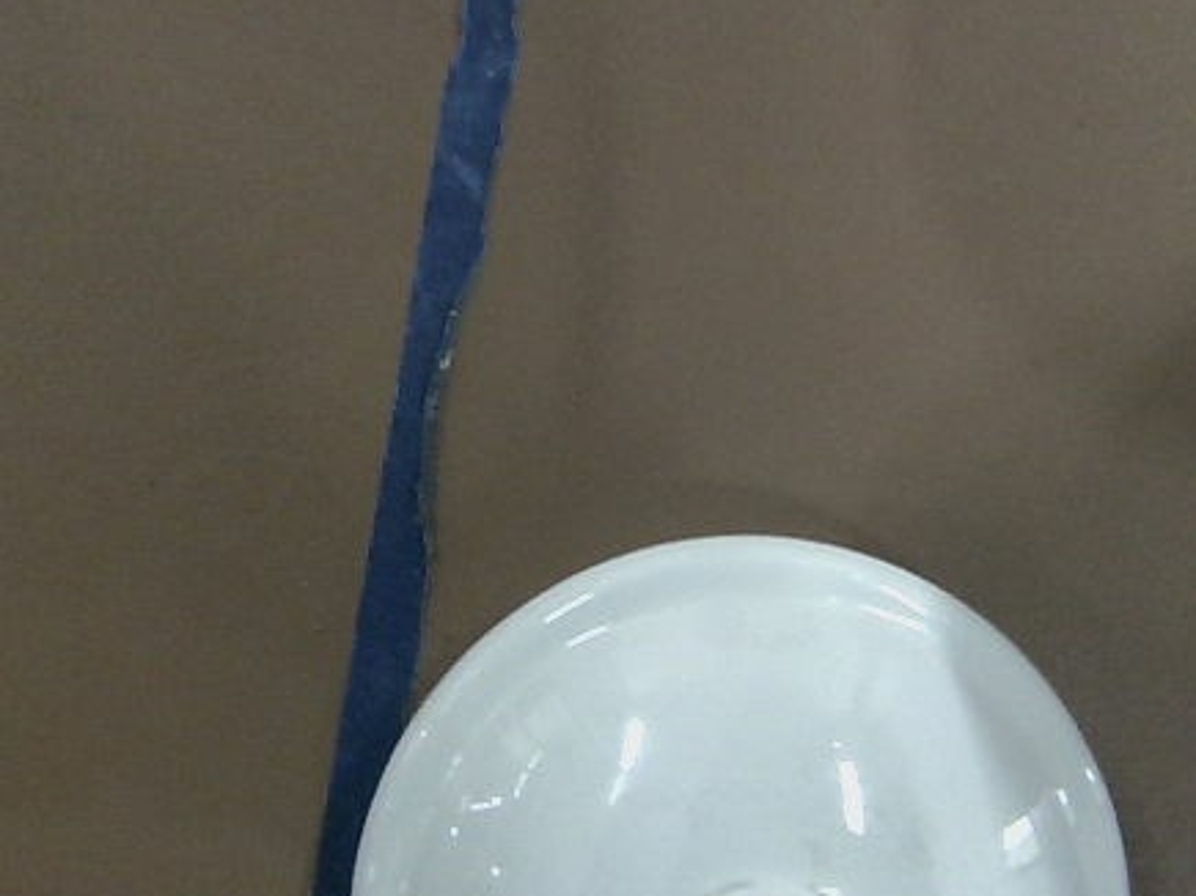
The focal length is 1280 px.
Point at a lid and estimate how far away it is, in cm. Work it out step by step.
Location: (743, 776)
Edges: (380, 791), (1106, 791)
Apparent span = 1106 - 380 = 726 px
True span ≈ 9.8 cm
Distance from the camera = focal length * true span / apparent span = 1280 * 9.8 / 726 = 17.3 cm
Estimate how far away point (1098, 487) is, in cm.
18.9
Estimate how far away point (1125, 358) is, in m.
0.189
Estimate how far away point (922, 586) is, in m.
0.172
